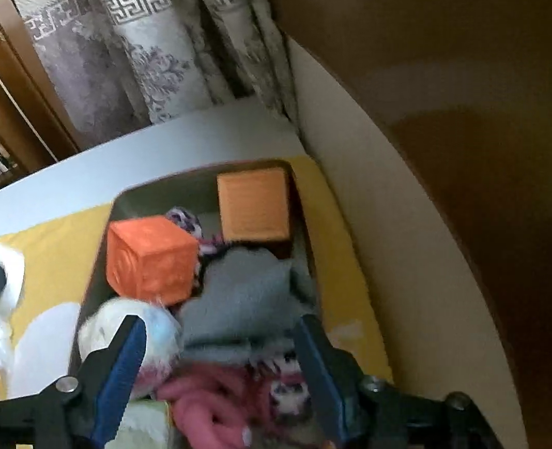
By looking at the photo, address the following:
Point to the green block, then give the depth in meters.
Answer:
(148, 435), 0.150 meters

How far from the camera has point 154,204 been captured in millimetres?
303

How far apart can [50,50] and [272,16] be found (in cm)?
37.1

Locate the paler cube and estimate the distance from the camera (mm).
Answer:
[254, 207], 241 mm

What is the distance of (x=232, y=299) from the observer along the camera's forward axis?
156mm

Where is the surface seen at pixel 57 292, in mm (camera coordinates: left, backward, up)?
(239, -285, -74)

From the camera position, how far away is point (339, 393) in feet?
0.246

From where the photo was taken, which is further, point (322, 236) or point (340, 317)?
point (322, 236)

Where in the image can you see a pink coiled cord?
(210, 414)

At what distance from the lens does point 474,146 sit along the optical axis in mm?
85

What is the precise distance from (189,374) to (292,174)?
170 mm

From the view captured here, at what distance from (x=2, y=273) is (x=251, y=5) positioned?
29.6 cm

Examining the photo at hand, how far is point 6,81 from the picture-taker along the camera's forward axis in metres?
0.954

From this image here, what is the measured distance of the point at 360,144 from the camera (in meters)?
0.203

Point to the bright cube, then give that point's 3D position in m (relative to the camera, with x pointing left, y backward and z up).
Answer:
[151,262], at (0.084, -0.201, -0.025)

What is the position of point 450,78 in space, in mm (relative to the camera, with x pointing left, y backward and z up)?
(-59, -84, 47)

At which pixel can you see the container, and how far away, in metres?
[148, 189], 0.289 metres

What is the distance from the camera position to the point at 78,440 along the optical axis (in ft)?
0.167

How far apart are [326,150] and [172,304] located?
199 millimetres

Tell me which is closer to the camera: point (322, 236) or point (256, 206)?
point (256, 206)

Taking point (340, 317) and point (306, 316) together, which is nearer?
point (306, 316)

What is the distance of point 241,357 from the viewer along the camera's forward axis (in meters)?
0.156

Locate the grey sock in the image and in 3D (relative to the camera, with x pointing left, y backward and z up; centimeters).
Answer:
(241,300), at (1.7, -15.5, -3.8)
